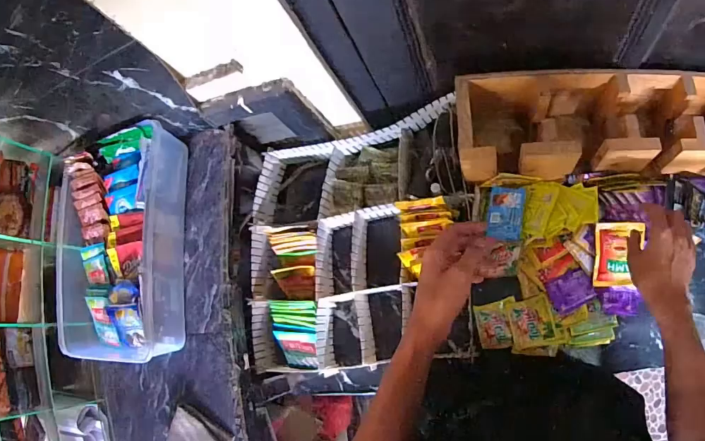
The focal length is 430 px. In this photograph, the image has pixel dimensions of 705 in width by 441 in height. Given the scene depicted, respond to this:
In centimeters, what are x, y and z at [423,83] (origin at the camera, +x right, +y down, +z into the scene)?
(9.3, -19.7, 59.9)

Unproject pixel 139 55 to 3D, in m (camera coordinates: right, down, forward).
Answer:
(-0.285, -0.207, 0.479)

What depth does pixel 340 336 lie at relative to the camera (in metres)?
0.698

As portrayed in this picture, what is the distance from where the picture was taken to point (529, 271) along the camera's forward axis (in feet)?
1.952

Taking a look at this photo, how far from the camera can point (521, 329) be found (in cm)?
58.7

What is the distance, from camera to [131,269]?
586 millimetres

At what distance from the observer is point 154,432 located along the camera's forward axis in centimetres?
58.7

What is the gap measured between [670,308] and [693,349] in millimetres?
58

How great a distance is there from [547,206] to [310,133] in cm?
37.3

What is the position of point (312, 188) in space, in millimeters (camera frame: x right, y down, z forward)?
(-69, -54, 747)

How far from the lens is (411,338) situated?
43.3 centimetres

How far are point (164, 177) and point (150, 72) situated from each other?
5.75 inches

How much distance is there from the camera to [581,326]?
551 mm

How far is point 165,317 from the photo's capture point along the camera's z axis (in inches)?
21.57

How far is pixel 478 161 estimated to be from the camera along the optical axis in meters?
0.557
